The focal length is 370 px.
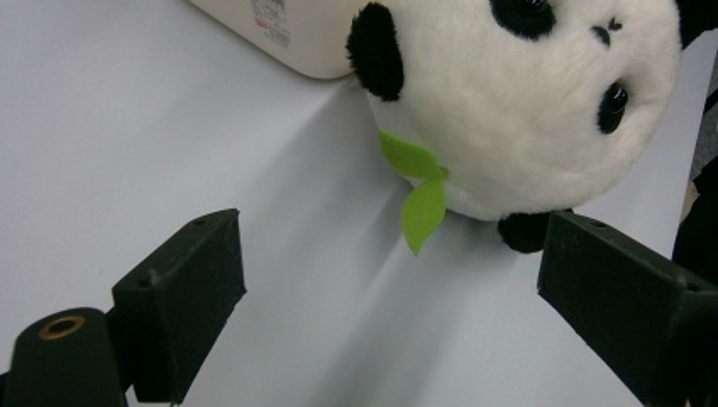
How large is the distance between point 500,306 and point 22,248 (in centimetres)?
24.5

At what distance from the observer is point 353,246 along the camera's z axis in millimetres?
198

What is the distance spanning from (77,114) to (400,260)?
210mm

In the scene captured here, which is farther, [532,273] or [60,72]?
[60,72]

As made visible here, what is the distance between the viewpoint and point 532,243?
171mm

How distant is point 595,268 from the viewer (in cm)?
8.2

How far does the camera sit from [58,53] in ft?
0.779

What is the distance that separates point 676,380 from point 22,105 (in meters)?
0.314

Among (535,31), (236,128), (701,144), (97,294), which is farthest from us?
(701,144)

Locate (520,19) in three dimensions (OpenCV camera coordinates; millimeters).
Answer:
(55, -63, 125)

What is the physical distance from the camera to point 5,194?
0.195 meters

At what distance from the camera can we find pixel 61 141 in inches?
8.28

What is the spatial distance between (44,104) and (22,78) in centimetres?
2.7

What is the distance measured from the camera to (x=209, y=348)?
3.25 inches

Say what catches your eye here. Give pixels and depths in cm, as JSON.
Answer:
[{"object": "white bin", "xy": [275, 26], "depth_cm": 20.9}]

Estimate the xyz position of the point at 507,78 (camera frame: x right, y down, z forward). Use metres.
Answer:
(0.052, -0.043, 0.127)

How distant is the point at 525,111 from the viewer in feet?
0.431

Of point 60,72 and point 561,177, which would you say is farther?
point 60,72
